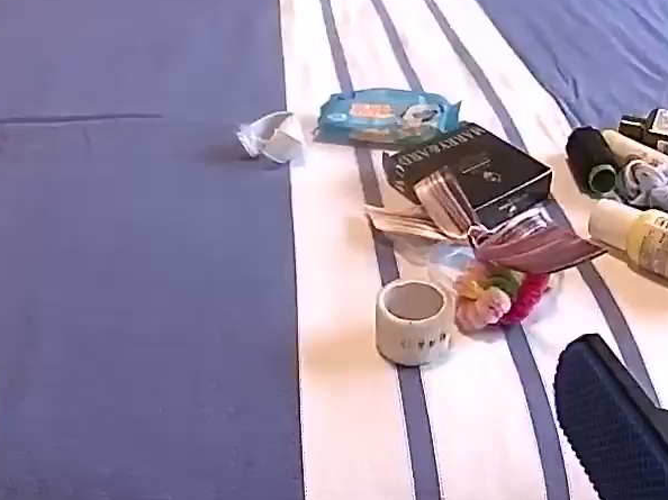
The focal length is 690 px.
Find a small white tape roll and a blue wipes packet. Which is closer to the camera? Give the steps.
Small white tape roll: at (415, 320), depth ≈ 28.3 cm
Blue wipes packet: at (381, 115), depth ≈ 46.0 cm
Depths: 28.3 < 46.0
Closer to the camera: small white tape roll
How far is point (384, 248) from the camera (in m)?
0.366
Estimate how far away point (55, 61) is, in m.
0.591
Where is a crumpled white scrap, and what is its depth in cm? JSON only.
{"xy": [272, 137], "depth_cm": 43.7}
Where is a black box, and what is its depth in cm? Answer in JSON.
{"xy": [466, 171], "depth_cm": 39.1}
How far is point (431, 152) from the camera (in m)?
0.408
